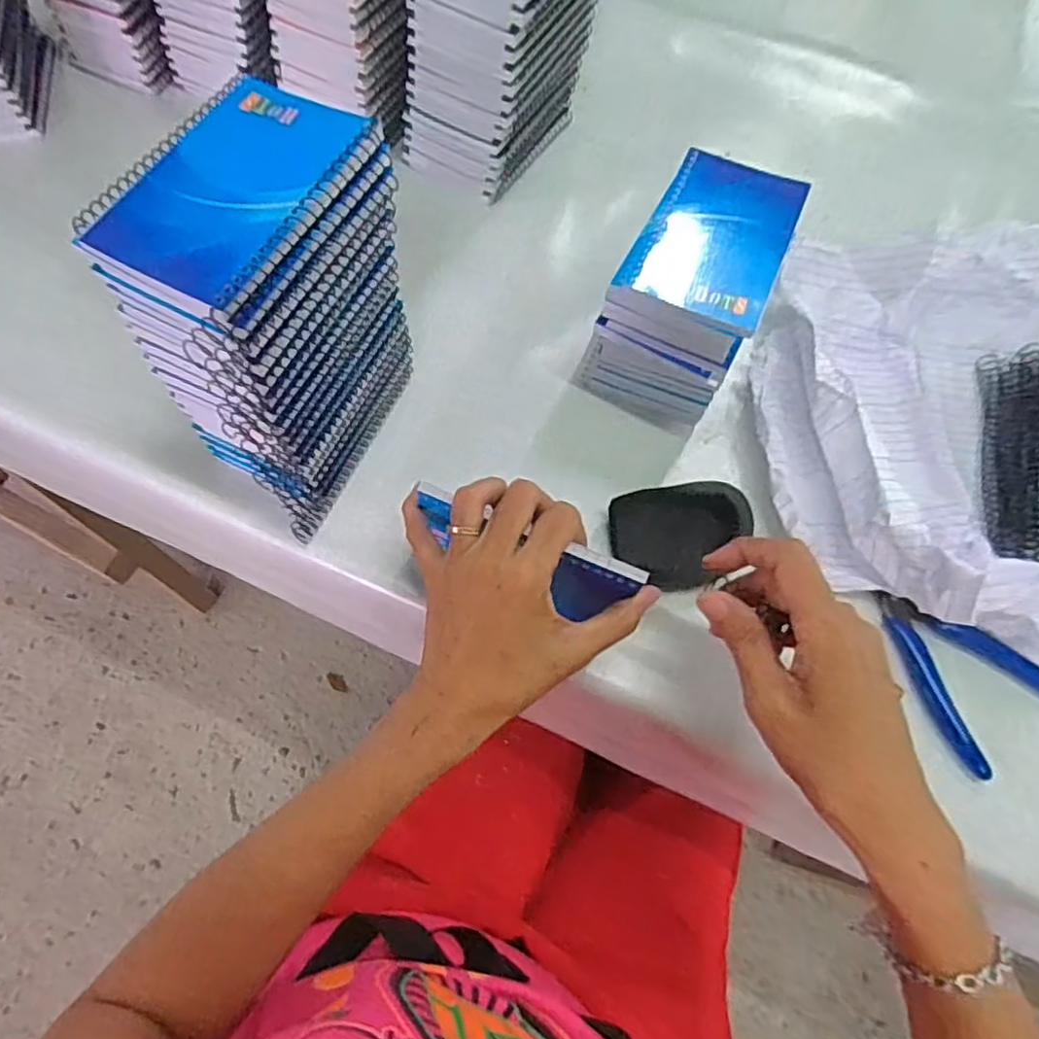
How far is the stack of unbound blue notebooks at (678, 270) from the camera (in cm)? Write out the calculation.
Edges: (739, 162), (639, 415)
Physical span ≈ 18.6 cm
Span in pixels = √((739 - 639)² + (415 - 162)²) = 272 px
Focal length ≈ 670 px
Depth = focal length · physical span / span in pixels = 670 · 18.6 / 272 = 45.8 cm
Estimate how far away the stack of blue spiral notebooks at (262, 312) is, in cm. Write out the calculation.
Edges: (90, 202), (342, 492)
Physical span ≈ 22.6 cm
Span in pixels = √((342 - 90)² + (492 - 202)²) = 384 px
Depth = focal length · physical span / span in pixels = 670 · 22.6 / 384 = 39.4 cm
